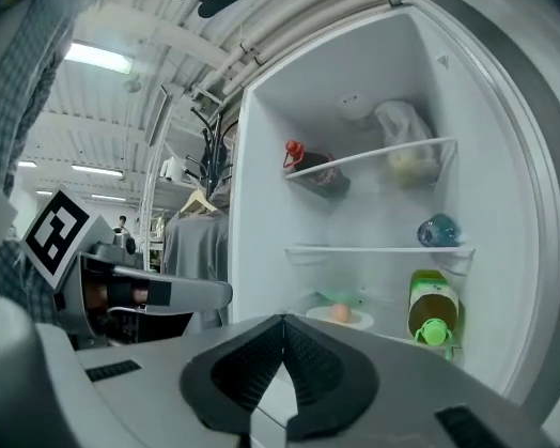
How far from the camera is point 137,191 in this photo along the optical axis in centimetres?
311.9

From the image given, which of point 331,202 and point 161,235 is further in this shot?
point 161,235

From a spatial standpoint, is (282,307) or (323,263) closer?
(282,307)

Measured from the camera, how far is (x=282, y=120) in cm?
46.8

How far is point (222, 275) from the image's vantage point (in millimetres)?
548

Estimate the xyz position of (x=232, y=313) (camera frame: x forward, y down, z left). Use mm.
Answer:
(312, 193, 105)

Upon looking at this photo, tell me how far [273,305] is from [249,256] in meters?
0.148

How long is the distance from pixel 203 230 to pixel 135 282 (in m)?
0.581

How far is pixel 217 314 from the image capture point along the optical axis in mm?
555

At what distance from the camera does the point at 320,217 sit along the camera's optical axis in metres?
0.587

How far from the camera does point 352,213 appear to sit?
58.4 centimetres

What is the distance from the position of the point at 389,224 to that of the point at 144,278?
0.615m

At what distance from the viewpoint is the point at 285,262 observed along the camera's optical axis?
427 millimetres

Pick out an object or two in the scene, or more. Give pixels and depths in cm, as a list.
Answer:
- plate (359,319): 29.8 cm

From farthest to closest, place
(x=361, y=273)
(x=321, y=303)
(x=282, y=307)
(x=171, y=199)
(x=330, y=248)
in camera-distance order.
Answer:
(x=171, y=199)
(x=361, y=273)
(x=321, y=303)
(x=282, y=307)
(x=330, y=248)

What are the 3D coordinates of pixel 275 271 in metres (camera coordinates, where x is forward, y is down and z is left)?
(0.396, 0.118, 0.012)

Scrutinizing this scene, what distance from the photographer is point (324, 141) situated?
57.0cm

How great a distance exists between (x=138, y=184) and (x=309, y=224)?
4.448 meters
